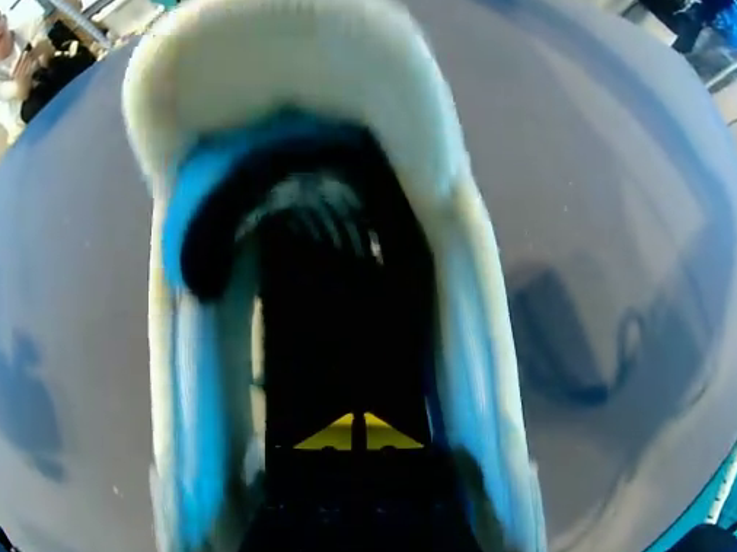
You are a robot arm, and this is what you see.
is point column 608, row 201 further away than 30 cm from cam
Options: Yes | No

No

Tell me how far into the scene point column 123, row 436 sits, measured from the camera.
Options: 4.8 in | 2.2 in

4.8 in

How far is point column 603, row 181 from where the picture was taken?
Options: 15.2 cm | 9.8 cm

15.2 cm

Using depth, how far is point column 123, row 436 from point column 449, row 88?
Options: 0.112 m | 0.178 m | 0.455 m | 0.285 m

0.285 m

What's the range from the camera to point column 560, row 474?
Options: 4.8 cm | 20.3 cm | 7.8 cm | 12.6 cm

12.6 cm

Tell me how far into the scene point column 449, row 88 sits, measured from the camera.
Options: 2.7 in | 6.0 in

6.0 in

